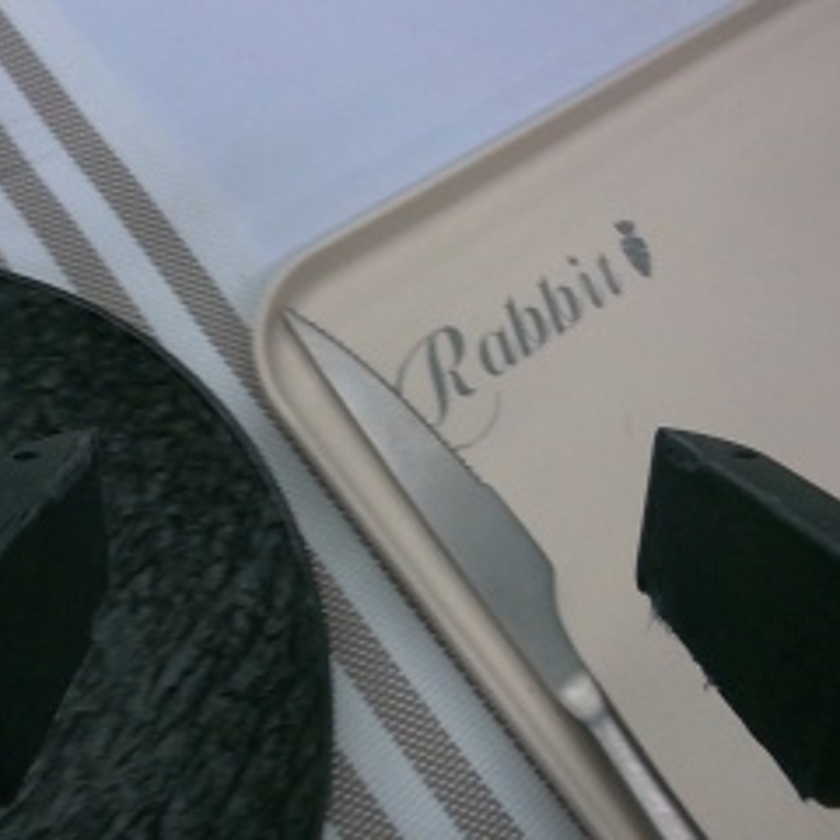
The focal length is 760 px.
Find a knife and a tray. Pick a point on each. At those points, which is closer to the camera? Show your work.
Knife: at (477, 530), depth ≈ 19.6 cm
Tray: at (740, 257), depth ≈ 23.8 cm
Compare the depths: 19.6 < 23.8
Closer: knife
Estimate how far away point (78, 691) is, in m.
0.166
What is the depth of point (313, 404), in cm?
20.4
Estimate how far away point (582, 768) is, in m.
0.174
